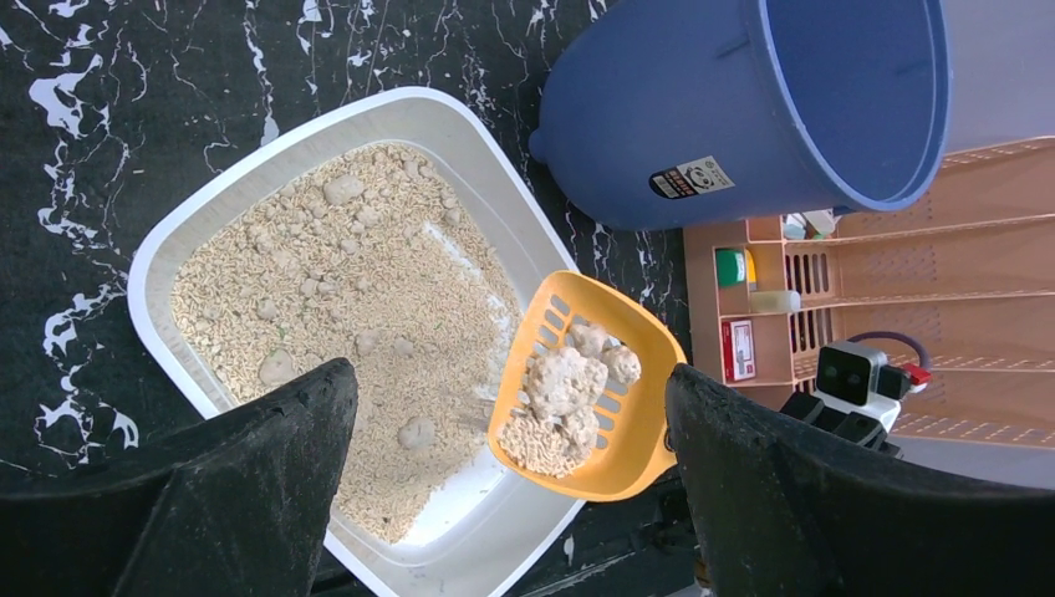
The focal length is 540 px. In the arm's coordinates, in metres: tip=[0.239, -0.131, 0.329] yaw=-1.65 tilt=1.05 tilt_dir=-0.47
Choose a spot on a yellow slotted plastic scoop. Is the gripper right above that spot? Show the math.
Yellow slotted plastic scoop: pixel (631, 457)
Spot straight below the gripper: (297, 346)
Offset right in the picture: about 0.134 m
Offset up in the picture: about -0.059 m
Picture right, in the arm's axes = (cos(yaw), sin(yaw)) = (cos(-1.65), sin(-1.65)) = (-0.079, -0.997)
Picture up, in the arm's axes = (-sin(yaw), cos(yaw)) = (0.997, -0.079)
Move = offset right * picture right + offset up * picture up = 0.134 * (-0.079, -0.997) + (-0.059) * (0.997, -0.079) = (-0.069, -0.129) m
Target = tip + move = (0.239, -0.131) + (-0.069, -0.129) = (0.170, -0.260) m
Length of the move = sqrt((-0.069)^2 + (-0.129)^2) = 0.146 m
Lined up (within 0.02 m)? 0.146 >= 0.02, so no
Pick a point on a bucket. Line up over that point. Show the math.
Bucket: pixel (738, 108)
Spot straight below the gripper: (297, 346)
Offset right in the picture: about 0.205 m
Offset up in the picture: about 0.145 m
Picture right, in the arm's axes = (cos(yaw), sin(yaw)) = (cos(-1.65), sin(-1.65)) = (-0.079, -0.997)
Picture up, in the arm's axes = (-sin(yaw), cos(yaw)) = (0.997, -0.079)
Move = offset right * picture right + offset up * picture up = 0.205 * (-0.079, -0.997) + 0.145 * (0.997, -0.079) = (0.128, -0.216) m
Target = tip + move = (0.239, -0.131) + (0.128, -0.216) = (0.367, -0.347) m
Length of the move = sqrt(0.128^2 + (-0.216)^2) = 0.251 m
Lined up already (within 0.02 m)? 0.251 >= 0.02, so no
